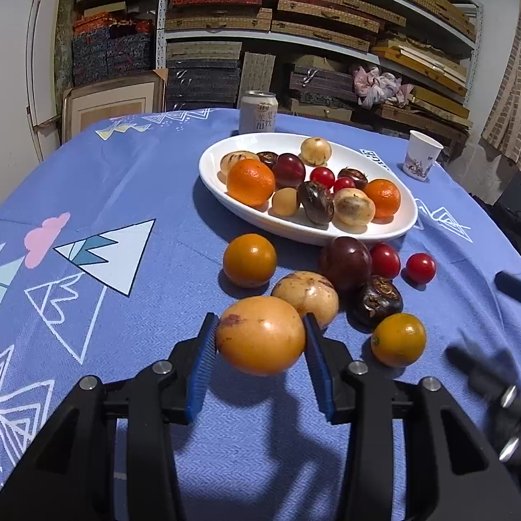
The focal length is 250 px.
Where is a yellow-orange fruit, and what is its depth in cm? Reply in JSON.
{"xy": [260, 335], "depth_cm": 10.0}
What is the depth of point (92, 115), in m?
0.988
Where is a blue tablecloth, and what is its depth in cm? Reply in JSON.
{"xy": [107, 185], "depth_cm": 27.6}
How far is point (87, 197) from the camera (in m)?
0.253
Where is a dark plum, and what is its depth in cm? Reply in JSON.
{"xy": [345, 261], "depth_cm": 16.1}
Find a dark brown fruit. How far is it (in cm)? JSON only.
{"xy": [379, 300], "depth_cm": 16.4}
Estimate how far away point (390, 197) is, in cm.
24.0
